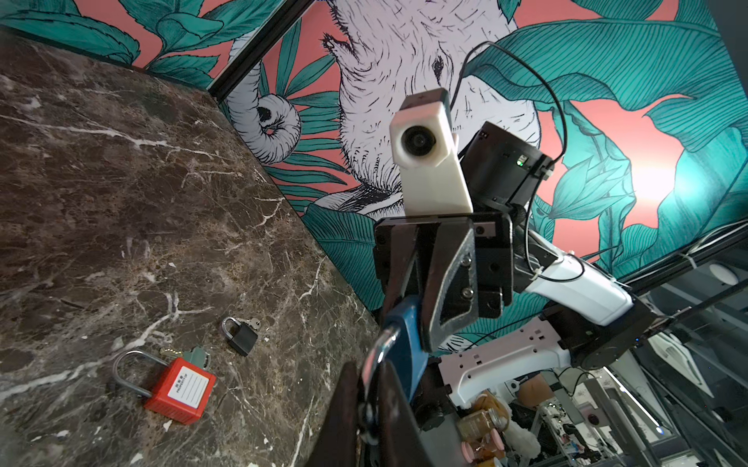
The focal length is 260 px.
Input: Sweeping sideways from the photo's centre, which direction gets you to the red lock before you hit the edge, right or left?
Output: Left
Input: Splitting the photo into two halves along a vertical line through the gripper, is the red lock missing from the left or right part?
Output: Right
